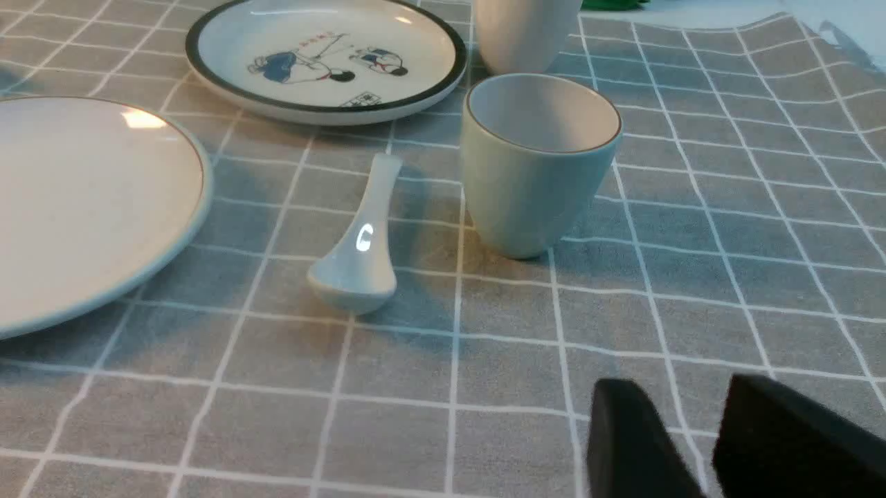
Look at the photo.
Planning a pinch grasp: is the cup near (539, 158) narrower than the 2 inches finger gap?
No
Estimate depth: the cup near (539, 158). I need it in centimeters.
27.3
